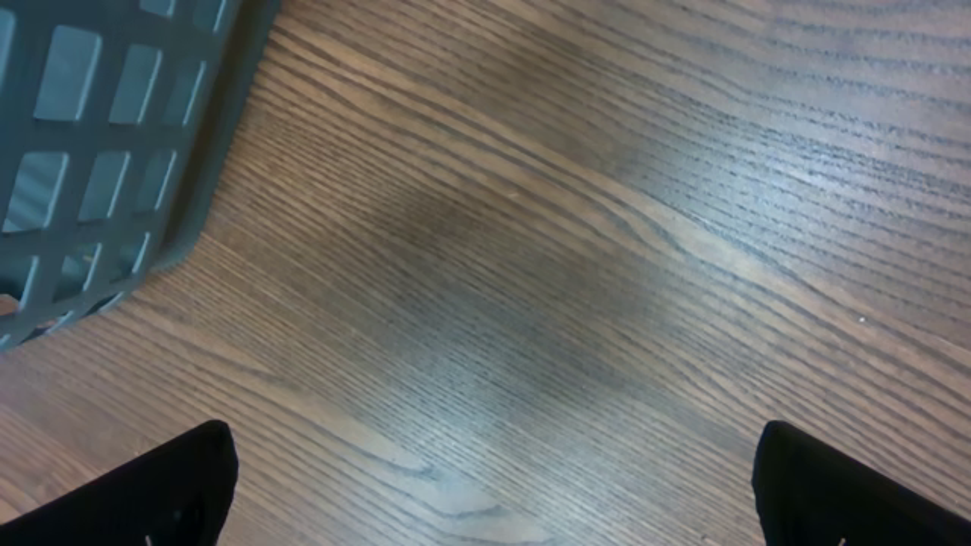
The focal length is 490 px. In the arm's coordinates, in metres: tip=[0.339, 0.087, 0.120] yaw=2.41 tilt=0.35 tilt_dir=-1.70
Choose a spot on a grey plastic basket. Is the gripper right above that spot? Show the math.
Grey plastic basket: at (76, 158)
Spot straight below the gripper: (544, 302)
Gap right in the image ≈ -0.137 m
Gap up in the image ≈ 0.058 m
Image right, in the arm's axes = (cos(yaw), sin(yaw)) = (cos(2.41), sin(2.41)) = (-0.744, 0.668)
Image up, in the arm's axes = (-sin(yaw), cos(yaw)) = (-0.668, -0.744)
Move = gap right × image right + gap up × image up = -0.137 × (-0.744, 0.668) + 0.058 × (-0.668, -0.744) = (0.063, -0.135) m
Target = tip + move = (0.339, 0.087) + (0.063, -0.135) = (0.402, -0.048) m
Length of the move = √(0.063² + (-0.135)²) = 0.149 m
Lined up (within 0.02 m)? 0.149 ≥ 0.02, so no
